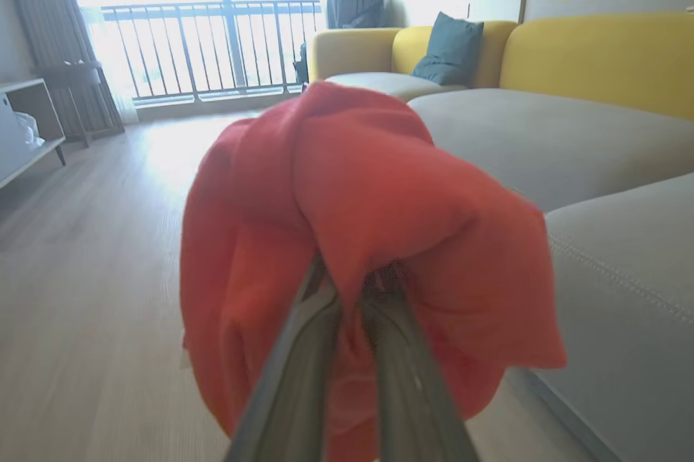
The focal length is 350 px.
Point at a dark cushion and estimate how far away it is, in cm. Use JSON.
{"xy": [447, 65], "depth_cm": 184.0}
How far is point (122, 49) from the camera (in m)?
2.898
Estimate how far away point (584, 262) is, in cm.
48.5
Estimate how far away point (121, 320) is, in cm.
88.8
